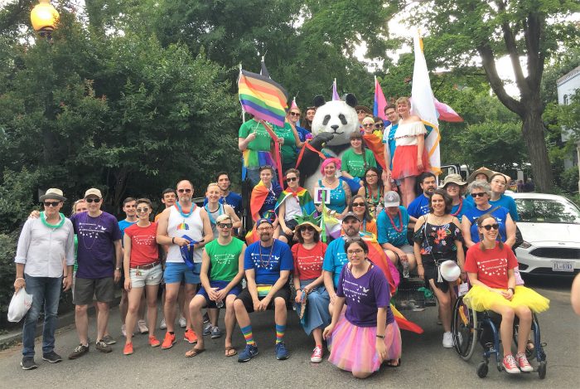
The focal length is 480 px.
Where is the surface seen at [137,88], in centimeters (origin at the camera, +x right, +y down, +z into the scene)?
(-283, -197, 886)

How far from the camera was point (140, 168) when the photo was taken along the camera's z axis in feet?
28.5

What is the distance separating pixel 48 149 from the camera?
801cm

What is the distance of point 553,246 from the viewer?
23.6ft

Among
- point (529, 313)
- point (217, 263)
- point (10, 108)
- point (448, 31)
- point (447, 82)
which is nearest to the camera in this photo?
point (529, 313)

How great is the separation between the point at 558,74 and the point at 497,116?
6242mm

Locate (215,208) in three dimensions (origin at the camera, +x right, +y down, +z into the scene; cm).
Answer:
(-94, 18, 596)

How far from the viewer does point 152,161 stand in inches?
365

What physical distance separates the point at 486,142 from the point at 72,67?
73.4 feet

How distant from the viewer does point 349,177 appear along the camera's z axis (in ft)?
21.0

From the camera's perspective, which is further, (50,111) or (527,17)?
(527,17)

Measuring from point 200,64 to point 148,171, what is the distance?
3.45 metres

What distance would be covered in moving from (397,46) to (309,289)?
41.8 ft

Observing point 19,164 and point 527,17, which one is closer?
point 19,164

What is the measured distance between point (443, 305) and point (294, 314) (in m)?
2.43

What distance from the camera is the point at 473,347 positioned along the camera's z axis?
4.38 metres

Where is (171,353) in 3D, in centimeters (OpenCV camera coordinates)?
(-129, 172, 516)

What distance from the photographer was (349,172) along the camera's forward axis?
21.6 ft

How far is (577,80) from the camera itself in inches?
1118

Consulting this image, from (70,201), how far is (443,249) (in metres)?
6.64

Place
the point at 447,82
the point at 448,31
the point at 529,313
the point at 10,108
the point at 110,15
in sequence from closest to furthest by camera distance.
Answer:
the point at 529,313 < the point at 10,108 < the point at 110,15 < the point at 448,31 < the point at 447,82

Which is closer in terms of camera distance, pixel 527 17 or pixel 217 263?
pixel 217 263

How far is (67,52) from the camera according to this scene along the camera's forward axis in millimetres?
8086
